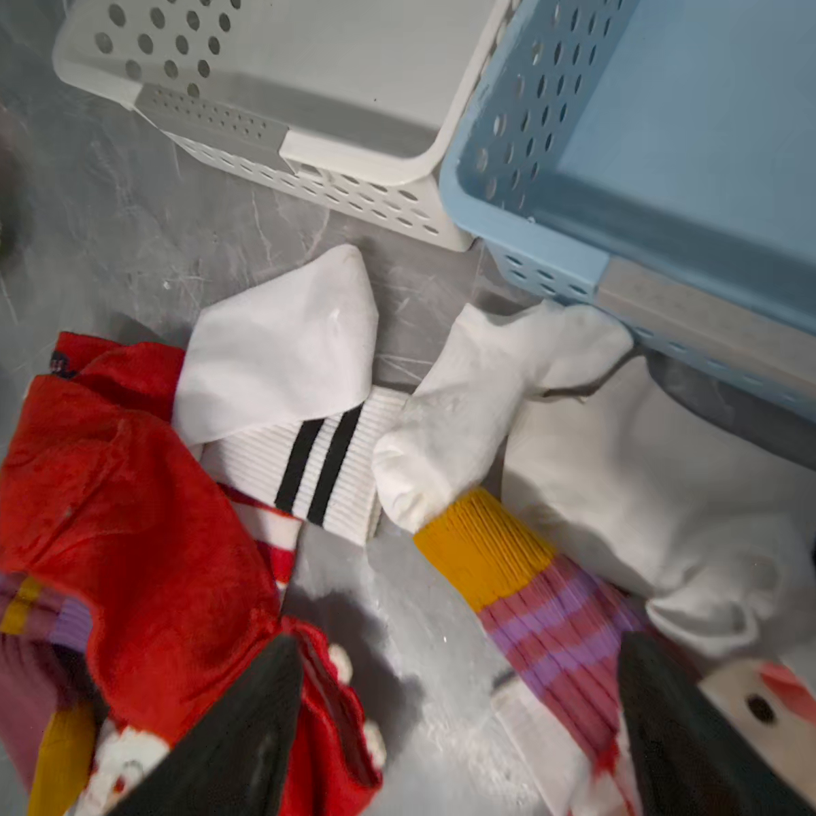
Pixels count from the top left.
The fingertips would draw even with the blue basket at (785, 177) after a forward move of 0.166 m.
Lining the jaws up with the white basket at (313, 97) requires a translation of 0.082 m left and 0.116 m up.
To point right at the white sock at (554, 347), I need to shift 0.045 m right and 0.018 m up.
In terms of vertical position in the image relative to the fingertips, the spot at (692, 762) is further down.
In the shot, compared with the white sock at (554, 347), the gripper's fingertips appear lower.
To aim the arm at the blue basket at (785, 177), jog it 0.152 m right and 0.079 m up.
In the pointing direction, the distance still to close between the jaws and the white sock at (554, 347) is 0.123 m.
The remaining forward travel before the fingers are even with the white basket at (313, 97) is 0.257 m.
